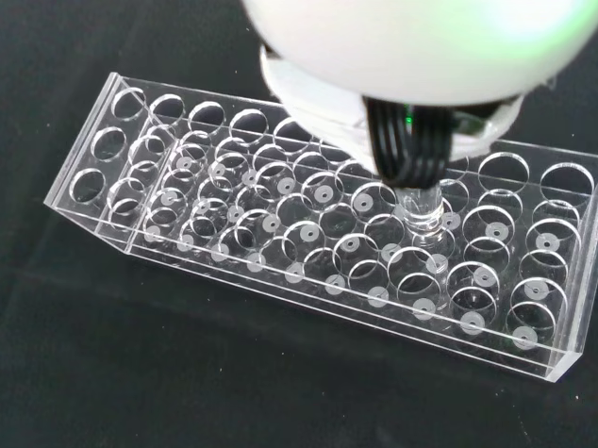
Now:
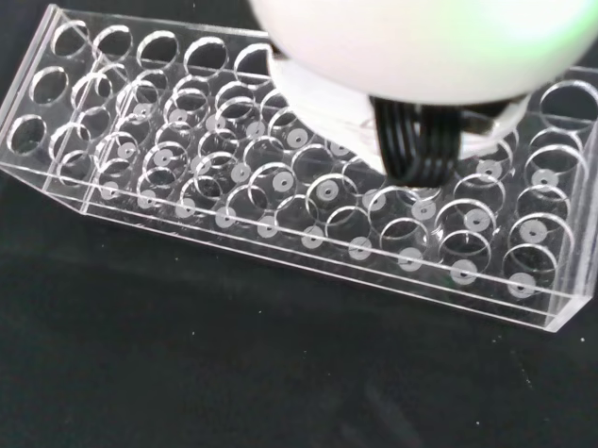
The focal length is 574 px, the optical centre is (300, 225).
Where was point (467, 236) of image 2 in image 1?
[475, 291]
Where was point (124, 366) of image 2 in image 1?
[157, 396]
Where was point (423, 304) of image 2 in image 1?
[433, 350]
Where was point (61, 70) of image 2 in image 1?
[120, 130]
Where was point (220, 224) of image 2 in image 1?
[251, 269]
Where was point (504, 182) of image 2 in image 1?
[509, 247]
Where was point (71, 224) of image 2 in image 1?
[116, 264]
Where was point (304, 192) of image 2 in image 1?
[330, 247]
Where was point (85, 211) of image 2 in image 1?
[128, 251]
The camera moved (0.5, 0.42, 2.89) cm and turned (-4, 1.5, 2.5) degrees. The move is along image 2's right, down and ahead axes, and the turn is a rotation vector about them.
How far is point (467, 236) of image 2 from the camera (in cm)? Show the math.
Match in image 1: (475, 291)
Lens distortion: small
Corrected for the turn = (475, 291) rotated by (4, -1.5, -2.5) degrees = (460, 243)
Shift in x = 460 - 467 = -7 px, too small to triangulate
Depth ~ 24.4 cm
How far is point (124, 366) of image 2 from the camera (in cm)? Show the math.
Match in image 1: (157, 396)
Lens distortion: small
Corrected for the turn = (157, 396) rotated by (4, -1.5, -2.5) degrees = (150, 360)
Shift in x = 150 - 124 = 26 px
Pixels from centre = 150 - 300 = -150 px
Depth = (focal length * move right - pixels from centre * move ahead) / shift = (574 * 0.5 - (-150) * 2.89) / 26 = (287 - (-433.5)) / 26 = 720.5 / 26 = 27.7 cm
